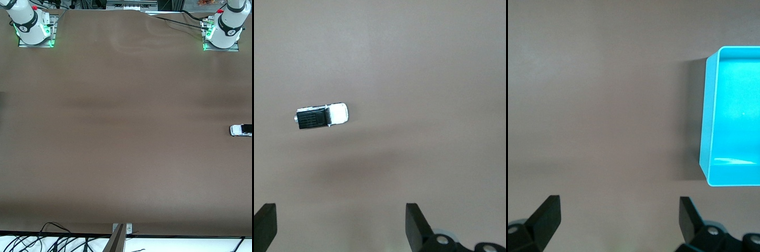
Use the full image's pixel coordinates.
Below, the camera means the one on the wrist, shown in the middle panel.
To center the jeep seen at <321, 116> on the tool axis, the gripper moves 0.07 meters left and 0.05 meters up.
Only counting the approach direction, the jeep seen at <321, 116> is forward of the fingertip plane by 0.38 meters.
